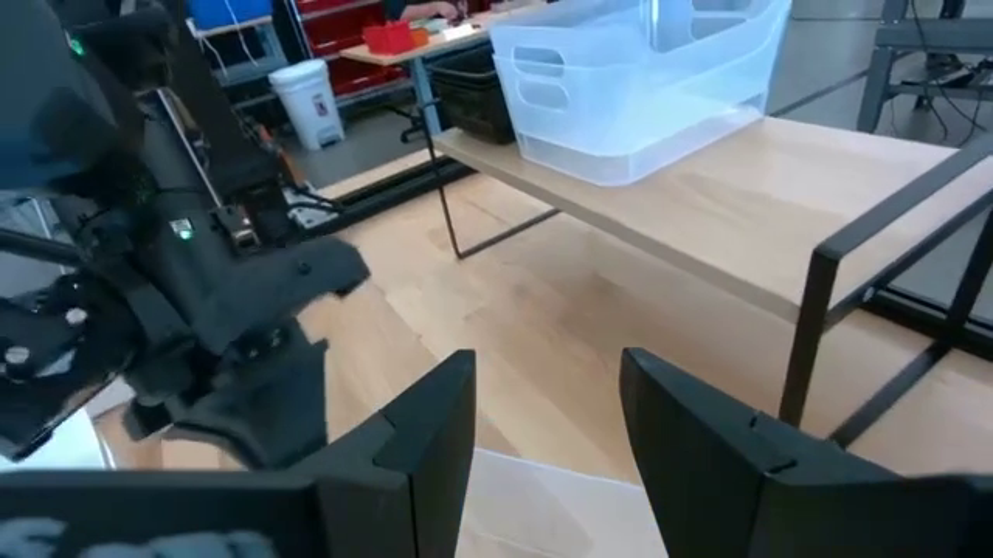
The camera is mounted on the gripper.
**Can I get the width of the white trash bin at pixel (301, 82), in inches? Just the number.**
12.6

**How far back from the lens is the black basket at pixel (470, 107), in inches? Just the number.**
17.5

